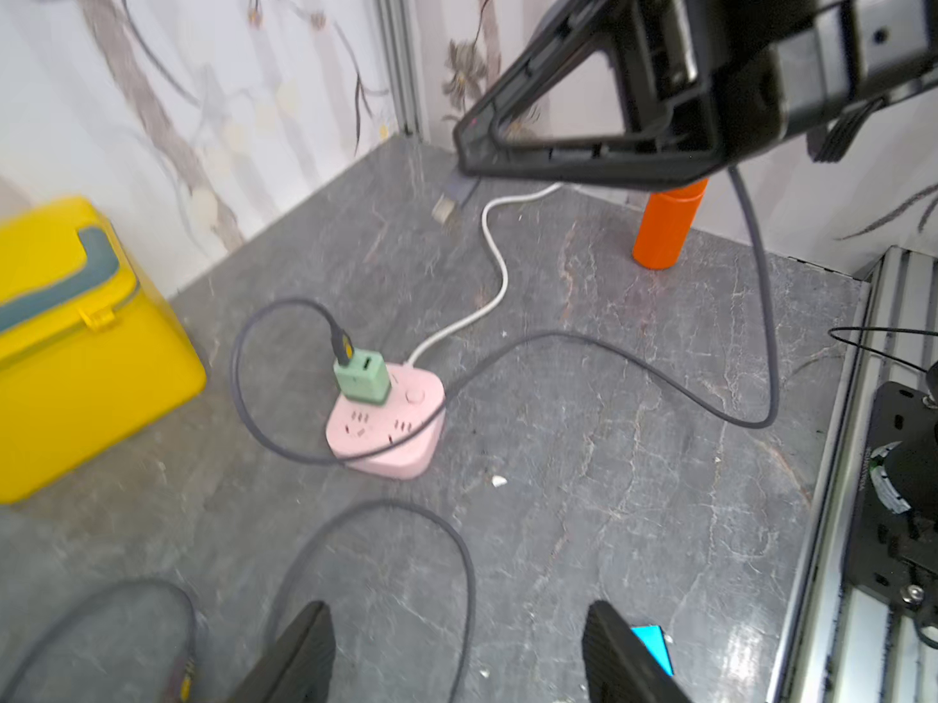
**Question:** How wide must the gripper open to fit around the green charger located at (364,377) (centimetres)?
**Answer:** 5.1 centimetres.

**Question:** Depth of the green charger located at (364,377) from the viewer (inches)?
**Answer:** 14.6 inches.

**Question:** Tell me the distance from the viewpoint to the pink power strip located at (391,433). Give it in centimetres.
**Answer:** 37.9 centimetres.

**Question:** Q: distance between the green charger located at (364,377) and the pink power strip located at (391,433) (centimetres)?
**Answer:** 5.2 centimetres.

